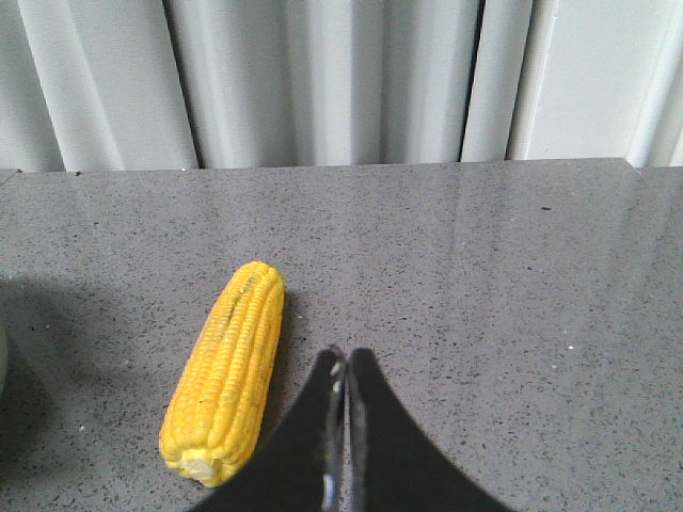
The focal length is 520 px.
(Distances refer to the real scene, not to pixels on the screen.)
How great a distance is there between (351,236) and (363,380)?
0.384 meters

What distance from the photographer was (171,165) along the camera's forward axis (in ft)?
1.945

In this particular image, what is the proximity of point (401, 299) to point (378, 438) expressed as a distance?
33.0cm

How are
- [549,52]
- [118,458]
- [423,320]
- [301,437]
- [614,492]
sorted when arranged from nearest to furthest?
[301,437]
[614,492]
[118,458]
[423,320]
[549,52]

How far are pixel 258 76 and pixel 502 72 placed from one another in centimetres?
25.7

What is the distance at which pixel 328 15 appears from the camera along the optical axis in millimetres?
519

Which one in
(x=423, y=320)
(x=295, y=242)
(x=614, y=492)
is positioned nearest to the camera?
(x=614, y=492)

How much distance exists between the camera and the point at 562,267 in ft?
1.430

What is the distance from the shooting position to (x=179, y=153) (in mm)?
585

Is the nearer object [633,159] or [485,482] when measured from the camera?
[485,482]

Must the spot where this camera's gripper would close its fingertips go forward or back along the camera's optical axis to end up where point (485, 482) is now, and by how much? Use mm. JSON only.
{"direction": "forward", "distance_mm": 165}

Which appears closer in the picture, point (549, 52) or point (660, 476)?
point (660, 476)

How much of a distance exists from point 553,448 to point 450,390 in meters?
0.065

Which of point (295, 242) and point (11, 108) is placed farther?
point (11, 108)

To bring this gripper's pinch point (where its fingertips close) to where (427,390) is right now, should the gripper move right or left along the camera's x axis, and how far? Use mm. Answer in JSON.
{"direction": "right", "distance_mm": 51}

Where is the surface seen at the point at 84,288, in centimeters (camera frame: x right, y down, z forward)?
(-20.9, 3.5, 42.2)

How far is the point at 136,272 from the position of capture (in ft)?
1.440

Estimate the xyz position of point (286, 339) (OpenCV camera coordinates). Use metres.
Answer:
(-0.042, 0.068, 0.372)

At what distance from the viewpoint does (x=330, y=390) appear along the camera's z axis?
9.3 centimetres

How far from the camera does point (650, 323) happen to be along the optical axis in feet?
1.247

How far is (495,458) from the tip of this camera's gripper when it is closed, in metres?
0.214

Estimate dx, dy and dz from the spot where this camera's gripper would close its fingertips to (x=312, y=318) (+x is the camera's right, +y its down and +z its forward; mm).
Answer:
(-26, 23, 272)

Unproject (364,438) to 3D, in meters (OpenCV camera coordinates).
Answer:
(0.003, 0.029, 0.079)

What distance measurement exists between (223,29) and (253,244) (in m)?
0.213

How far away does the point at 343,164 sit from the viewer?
60.9 cm

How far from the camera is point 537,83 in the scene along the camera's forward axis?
55.9 cm

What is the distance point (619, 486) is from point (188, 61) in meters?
0.509
